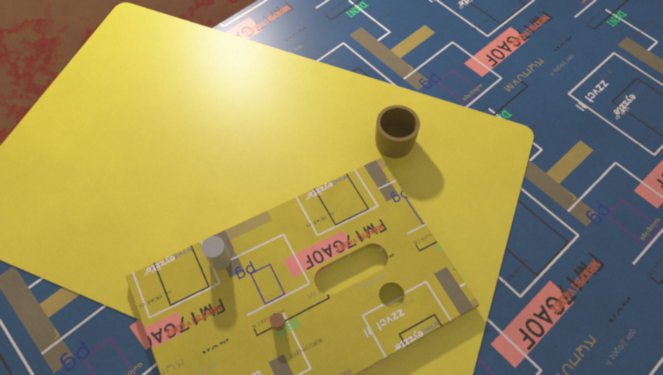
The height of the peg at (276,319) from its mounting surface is 1.2 cm.
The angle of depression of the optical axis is 62 degrees.
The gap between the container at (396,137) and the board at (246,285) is 0.7 cm.
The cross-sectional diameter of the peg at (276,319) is 0.9 cm.
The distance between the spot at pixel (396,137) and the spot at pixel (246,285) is 15.1 cm.
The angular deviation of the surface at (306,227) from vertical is 90 degrees.
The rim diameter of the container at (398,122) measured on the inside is 2.7 cm.
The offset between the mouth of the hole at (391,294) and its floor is 0.8 cm.
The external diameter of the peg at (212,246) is 1.5 cm.
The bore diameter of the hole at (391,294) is 1.7 cm.
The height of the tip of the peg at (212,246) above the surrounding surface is 2.5 cm.
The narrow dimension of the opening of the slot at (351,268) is 2.1 cm.
